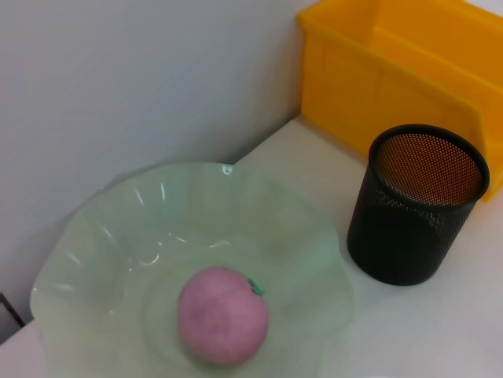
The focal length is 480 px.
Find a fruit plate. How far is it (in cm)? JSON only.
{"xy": [121, 263], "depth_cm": 38.4}
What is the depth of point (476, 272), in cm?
40.2
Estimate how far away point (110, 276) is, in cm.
37.5
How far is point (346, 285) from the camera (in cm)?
33.3
